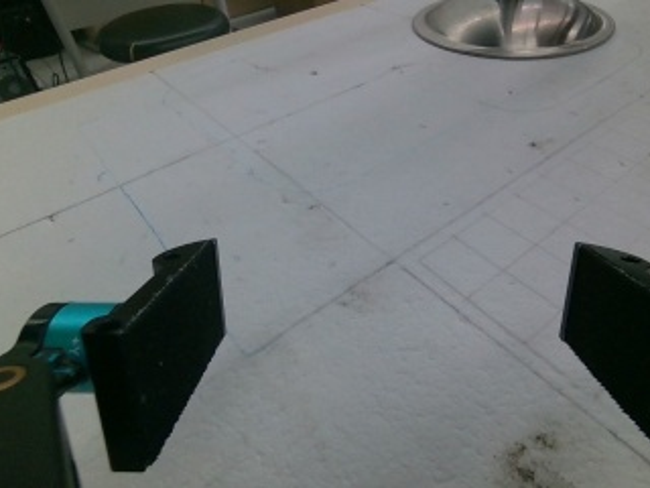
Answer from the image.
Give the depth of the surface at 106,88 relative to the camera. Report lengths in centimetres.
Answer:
31.7 centimetres
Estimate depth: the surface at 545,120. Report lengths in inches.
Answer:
9.2 inches
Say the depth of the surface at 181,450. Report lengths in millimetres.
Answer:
126 millimetres
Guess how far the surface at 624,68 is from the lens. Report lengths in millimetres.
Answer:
272 millimetres
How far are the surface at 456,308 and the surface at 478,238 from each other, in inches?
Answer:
1.5 inches
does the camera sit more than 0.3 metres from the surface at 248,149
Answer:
no
